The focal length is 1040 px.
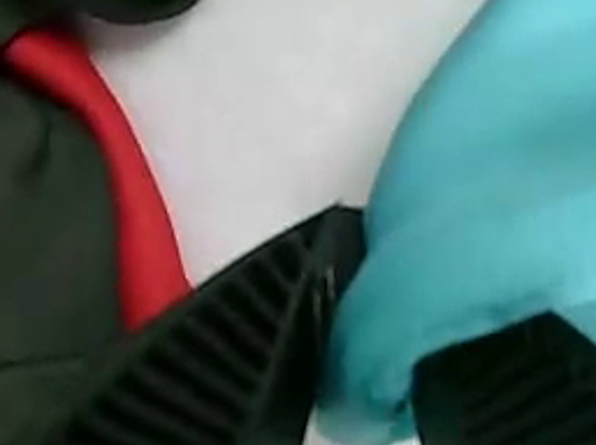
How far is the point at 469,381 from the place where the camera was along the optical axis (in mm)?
105

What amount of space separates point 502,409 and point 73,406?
3.9cm

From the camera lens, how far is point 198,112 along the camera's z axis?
202 millimetres

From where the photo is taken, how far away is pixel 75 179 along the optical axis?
197 millimetres

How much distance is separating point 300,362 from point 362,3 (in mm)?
85

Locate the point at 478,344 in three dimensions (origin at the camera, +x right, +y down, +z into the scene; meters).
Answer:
(0.019, 0.013, 0.110)

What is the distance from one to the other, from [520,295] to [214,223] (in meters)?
0.104

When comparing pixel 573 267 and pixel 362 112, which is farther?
pixel 362 112

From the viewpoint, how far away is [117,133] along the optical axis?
0.203m

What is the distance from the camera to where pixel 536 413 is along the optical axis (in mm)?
98

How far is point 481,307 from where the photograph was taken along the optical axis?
111 mm

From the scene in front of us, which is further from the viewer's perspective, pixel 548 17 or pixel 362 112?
pixel 362 112

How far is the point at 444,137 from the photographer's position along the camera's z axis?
126 millimetres

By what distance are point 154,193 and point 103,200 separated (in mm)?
10

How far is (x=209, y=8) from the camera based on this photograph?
19.6 centimetres

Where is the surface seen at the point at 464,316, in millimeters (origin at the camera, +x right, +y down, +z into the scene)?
(18, 10, 111)

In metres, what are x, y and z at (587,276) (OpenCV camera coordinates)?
(0.031, 0.006, 0.110)

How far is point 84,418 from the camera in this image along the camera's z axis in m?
0.098

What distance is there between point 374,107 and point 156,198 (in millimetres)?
48
